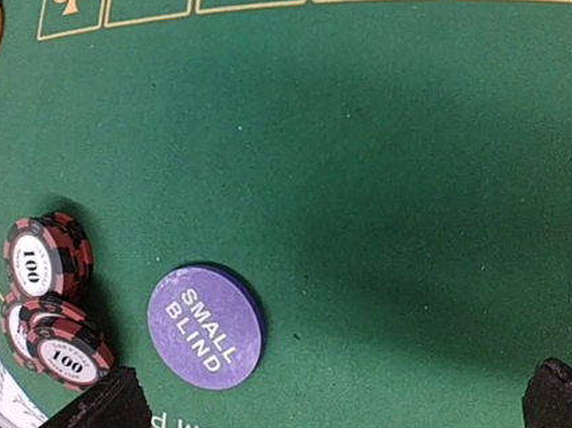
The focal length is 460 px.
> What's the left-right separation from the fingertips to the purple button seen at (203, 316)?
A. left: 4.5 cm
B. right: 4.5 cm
A. left: 4.5 cm
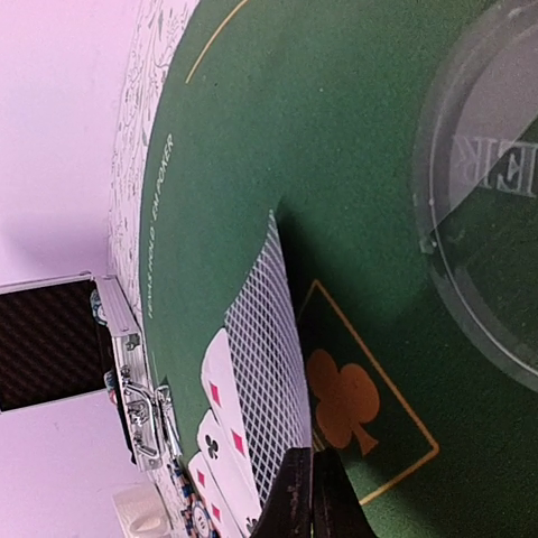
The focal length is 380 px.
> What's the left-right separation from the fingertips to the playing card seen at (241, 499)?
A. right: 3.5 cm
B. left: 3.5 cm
B. left: 3.5 cm
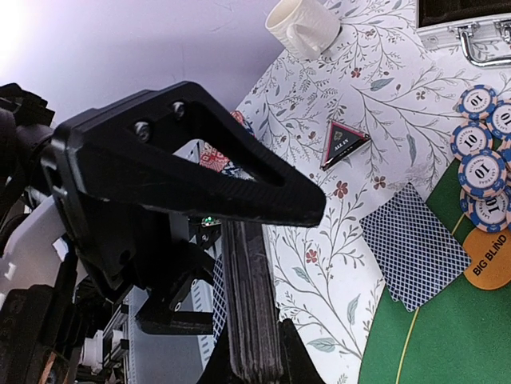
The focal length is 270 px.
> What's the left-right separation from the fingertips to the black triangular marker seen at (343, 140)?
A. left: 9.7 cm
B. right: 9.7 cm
B. right: 9.7 cm
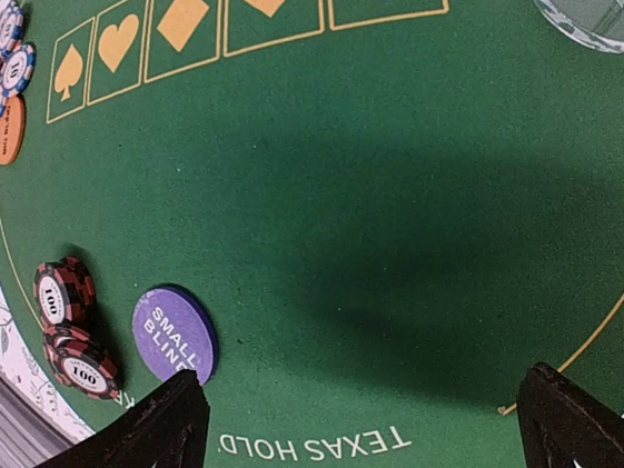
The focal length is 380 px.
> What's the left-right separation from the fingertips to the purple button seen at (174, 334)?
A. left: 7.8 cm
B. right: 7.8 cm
A. left: 7.8 cm
